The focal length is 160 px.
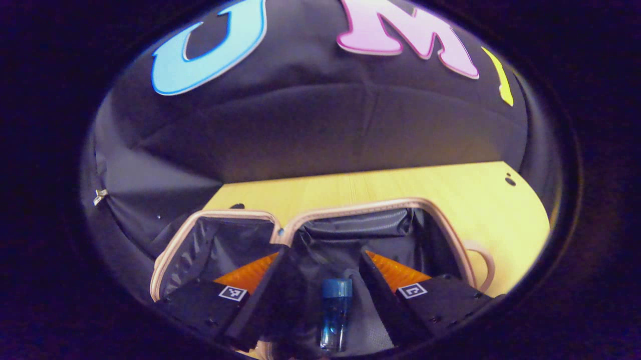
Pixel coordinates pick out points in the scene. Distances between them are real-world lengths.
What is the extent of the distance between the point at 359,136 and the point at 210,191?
1.637 feet

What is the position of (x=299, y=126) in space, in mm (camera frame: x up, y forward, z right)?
(122, 289, -40)

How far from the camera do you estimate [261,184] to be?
447mm

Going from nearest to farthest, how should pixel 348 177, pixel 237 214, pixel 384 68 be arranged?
pixel 384 68 → pixel 237 214 → pixel 348 177

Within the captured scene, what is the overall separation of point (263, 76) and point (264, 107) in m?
0.07

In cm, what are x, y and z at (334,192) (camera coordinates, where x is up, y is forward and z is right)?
(-2.6, 38.1, 3.6)

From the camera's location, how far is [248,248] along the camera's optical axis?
214 millimetres

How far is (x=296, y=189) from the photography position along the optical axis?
40.9 cm

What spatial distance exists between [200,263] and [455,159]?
68.8 centimetres

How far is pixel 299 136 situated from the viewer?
0.31 metres

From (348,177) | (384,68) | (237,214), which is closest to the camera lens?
(384,68)

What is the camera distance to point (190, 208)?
0.43 meters

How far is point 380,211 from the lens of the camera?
241 mm

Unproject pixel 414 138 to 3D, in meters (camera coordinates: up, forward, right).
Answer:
(0.115, 0.309, 0.216)

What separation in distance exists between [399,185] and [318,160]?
0.693ft

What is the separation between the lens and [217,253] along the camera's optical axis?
209 millimetres

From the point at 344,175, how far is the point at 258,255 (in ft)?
1.01

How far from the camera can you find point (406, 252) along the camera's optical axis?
0.687 ft

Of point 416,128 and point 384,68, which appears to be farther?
point 416,128

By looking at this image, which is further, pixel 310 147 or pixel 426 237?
pixel 310 147

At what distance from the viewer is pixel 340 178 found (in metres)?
0.42

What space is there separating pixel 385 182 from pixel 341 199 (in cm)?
12.7

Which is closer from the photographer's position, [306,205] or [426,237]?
[426,237]
